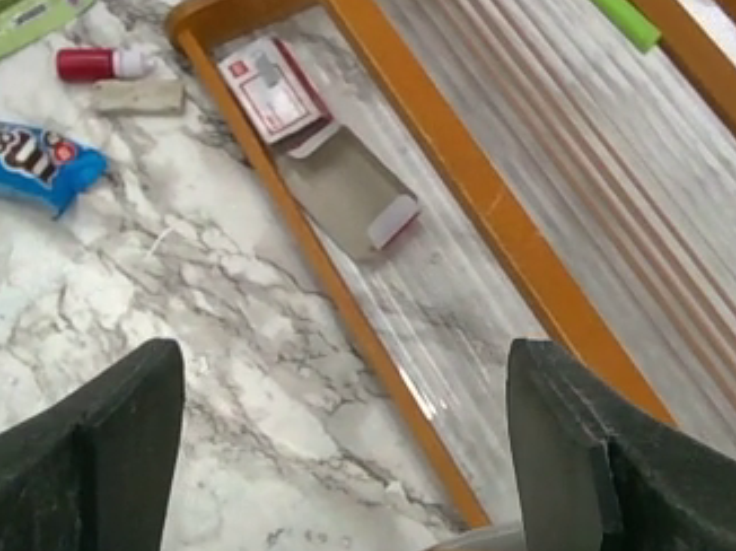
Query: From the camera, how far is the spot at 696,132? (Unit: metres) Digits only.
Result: 0.566
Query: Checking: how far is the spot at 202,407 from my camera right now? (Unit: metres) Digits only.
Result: 0.476
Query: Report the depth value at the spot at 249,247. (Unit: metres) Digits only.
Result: 0.514
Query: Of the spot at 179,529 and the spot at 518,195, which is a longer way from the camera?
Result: spot at 518,195
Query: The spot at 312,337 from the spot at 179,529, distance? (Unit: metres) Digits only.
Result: 0.121
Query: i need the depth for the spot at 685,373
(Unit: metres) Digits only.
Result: 0.498
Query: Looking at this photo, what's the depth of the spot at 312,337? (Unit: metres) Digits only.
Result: 0.494
